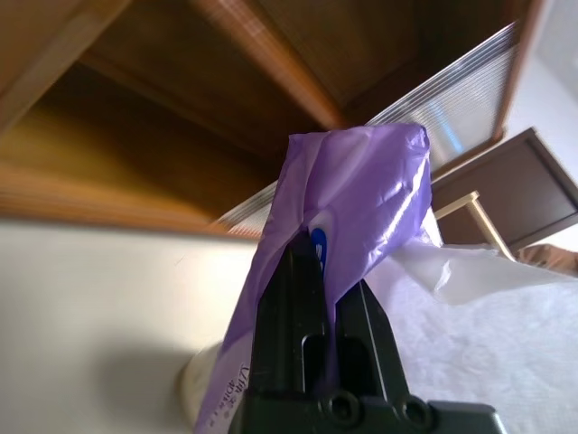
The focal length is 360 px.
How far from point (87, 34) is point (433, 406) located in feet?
0.500

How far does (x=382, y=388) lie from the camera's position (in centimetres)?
6.5

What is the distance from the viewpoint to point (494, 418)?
0.207ft

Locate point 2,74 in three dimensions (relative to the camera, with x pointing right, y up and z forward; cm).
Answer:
(-10.3, 5.2, 12.7)

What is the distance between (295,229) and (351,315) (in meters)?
0.033

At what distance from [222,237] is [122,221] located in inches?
4.74

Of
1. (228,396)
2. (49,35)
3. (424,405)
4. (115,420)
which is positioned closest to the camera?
(424,405)

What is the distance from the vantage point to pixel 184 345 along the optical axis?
0.767 ft

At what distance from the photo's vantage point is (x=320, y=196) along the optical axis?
97 mm

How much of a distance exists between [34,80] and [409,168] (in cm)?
13.7

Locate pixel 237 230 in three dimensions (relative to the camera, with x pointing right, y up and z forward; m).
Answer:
(-0.050, -0.011, 0.341)

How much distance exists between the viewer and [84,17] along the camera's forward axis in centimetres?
12.0

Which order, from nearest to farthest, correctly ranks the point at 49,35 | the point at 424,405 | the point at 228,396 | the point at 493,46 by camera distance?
the point at 424,405 → the point at 228,396 → the point at 49,35 → the point at 493,46

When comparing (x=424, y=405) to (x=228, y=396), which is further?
(x=228, y=396)

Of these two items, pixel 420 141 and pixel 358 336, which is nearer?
pixel 358 336

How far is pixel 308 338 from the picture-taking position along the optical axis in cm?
6.7

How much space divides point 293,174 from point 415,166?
0.042m

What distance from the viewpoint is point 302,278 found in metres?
0.076

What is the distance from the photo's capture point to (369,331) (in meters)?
0.071

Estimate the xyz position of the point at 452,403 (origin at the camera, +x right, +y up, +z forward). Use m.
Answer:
(0.030, -0.034, 0.064)

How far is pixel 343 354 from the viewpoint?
2.78 inches

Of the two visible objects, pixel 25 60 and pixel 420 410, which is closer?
pixel 420 410
